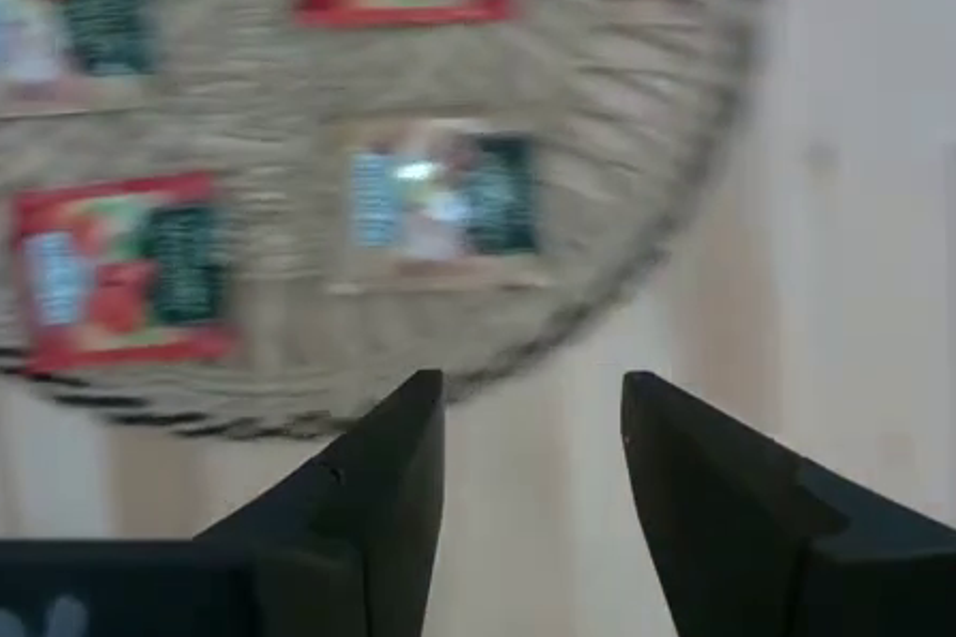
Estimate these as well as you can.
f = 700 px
Answer: to be horizontally centred in the photo, the red sachet at x=127, y=272 moves right.
To reach the cream sachet at x=445, y=197, the red sachet at x=127, y=272 would have to move horizontally in the image, toward the right.
